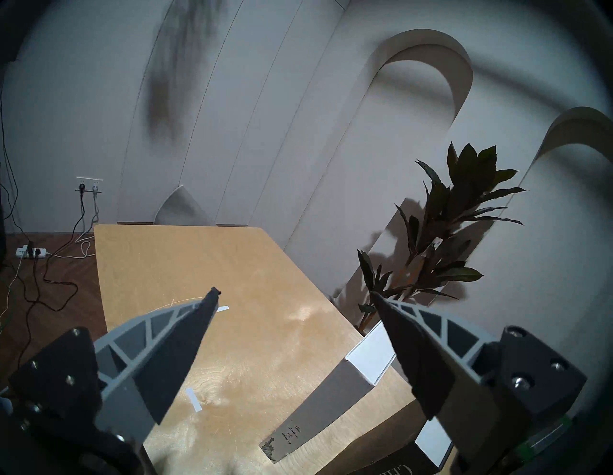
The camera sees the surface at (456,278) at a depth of 1.188 m.
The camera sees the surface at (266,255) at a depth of 0.833 m.
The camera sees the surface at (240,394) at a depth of 0.395 m.
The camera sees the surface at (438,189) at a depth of 1.050 m.
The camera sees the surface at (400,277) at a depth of 1.335 m.
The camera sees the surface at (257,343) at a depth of 0.509 m.
